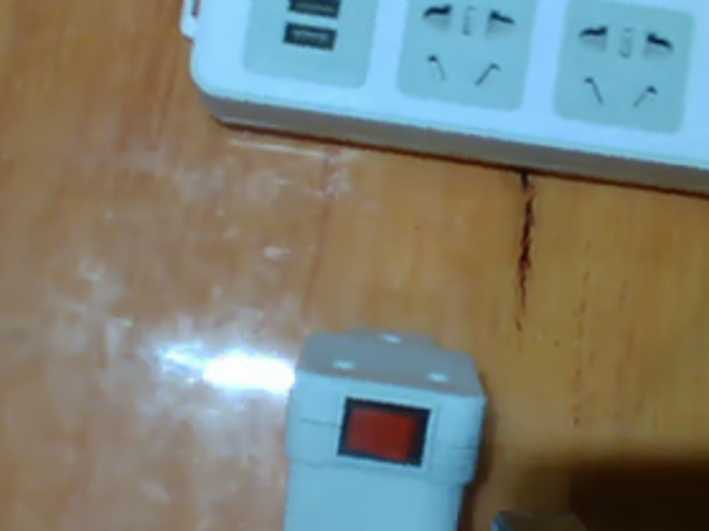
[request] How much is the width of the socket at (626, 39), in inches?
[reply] 1.3
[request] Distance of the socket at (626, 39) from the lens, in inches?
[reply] 12.0
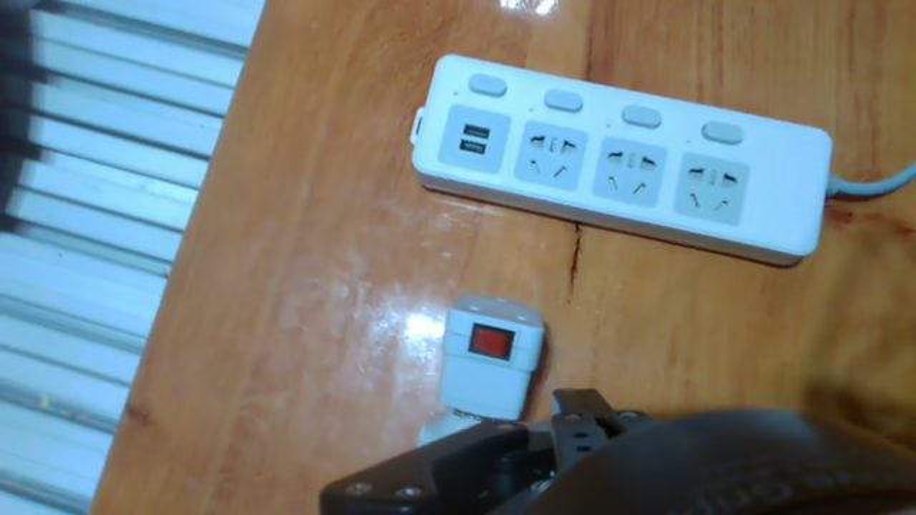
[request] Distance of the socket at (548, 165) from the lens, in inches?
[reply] 13.5
